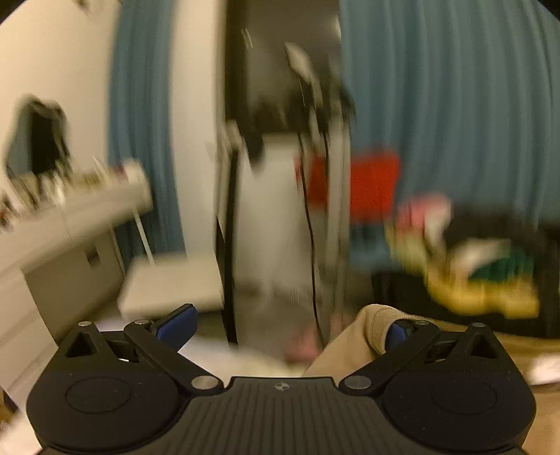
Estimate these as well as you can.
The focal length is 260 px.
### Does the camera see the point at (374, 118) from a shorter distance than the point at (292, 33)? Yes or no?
Yes.

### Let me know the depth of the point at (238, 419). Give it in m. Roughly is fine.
0.05 m.

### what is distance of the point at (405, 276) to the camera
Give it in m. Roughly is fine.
0.79 m.

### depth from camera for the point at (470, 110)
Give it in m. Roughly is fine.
0.80 m.

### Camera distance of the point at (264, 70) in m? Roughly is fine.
1.39 m.

